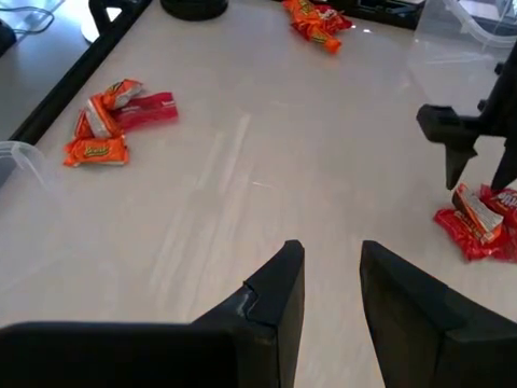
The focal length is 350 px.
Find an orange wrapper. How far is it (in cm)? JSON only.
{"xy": [105, 151], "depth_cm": 44.6}
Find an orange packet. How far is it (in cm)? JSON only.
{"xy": [126, 89], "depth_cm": 50.0}
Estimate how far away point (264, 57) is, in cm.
60.5
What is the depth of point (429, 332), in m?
0.060
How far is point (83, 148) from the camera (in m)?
0.445
